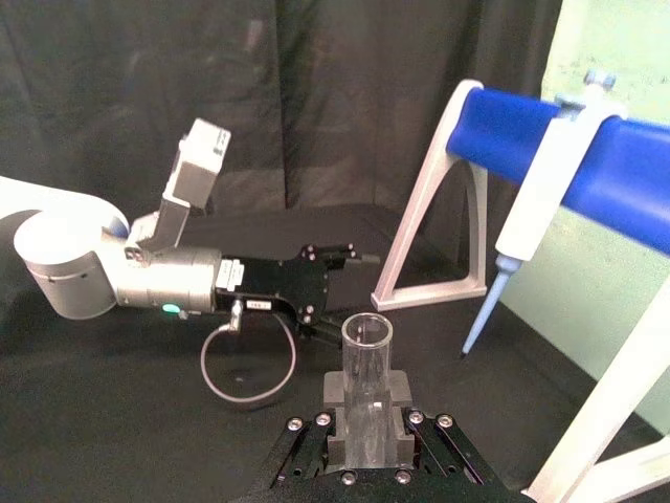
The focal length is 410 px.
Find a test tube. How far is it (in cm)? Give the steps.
Position in the image: (366, 330)
Endpoints: (344, 391), (389, 390)
Apparent span = sqrt((389 - 344)**2 + (391 - 390)**2) = 45 px
Physical span ~ 1.6 cm
Depth = focal length * physical span / apparent span = 410 * 1.6 / 45 = 14.6 cm
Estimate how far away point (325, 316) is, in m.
0.35
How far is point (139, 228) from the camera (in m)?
0.32
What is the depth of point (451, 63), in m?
0.75
